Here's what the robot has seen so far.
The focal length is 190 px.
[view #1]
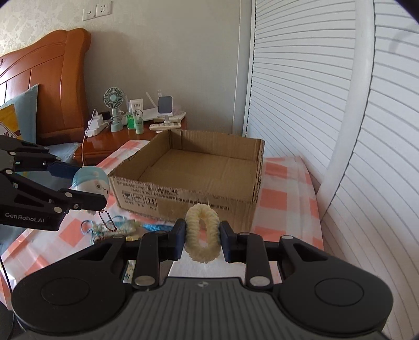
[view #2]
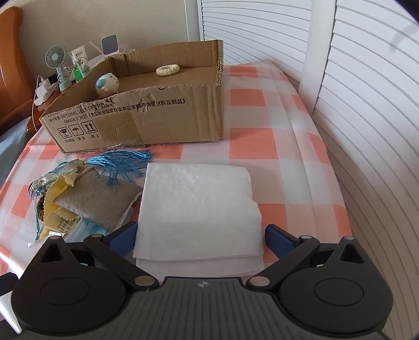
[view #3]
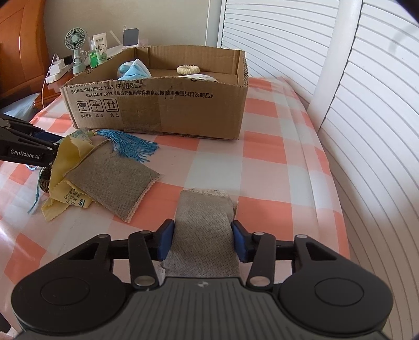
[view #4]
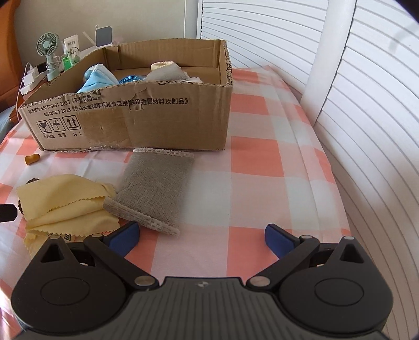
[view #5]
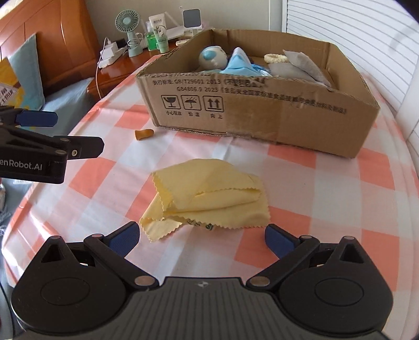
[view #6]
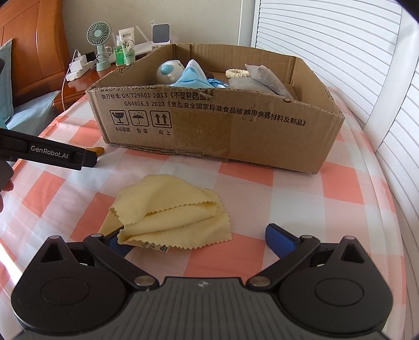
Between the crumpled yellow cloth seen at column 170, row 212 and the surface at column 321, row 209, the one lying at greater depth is the surface at column 321, row 209.
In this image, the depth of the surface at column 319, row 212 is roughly 16.0 centimetres.
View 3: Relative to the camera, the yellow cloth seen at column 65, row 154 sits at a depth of 15.9 centimetres.
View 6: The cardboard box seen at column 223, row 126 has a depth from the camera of 16.8 centimetres.
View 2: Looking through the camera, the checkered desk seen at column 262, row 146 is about 22.3 centimetres away.
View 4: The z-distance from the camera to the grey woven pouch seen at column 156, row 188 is 17.2 centimetres.
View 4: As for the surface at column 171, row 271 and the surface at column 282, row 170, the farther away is the surface at column 282, row 170.
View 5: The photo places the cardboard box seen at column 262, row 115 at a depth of 17.8 centimetres.
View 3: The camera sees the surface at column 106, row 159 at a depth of 18.3 centimetres.
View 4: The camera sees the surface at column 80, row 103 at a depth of 15.1 centimetres.
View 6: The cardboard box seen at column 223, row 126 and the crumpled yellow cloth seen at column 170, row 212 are 9.1 centimetres apart.
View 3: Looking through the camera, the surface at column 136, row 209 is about 17.9 centimetres away.
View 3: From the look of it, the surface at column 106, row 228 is 16.2 centimetres from the camera.
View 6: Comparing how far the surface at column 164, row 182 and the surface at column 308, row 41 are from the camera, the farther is the surface at column 308, row 41.
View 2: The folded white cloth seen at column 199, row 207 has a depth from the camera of 14.6 centimetres.
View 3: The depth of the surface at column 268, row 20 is 42.7 centimetres.
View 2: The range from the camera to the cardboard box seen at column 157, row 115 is 20.0 centimetres.
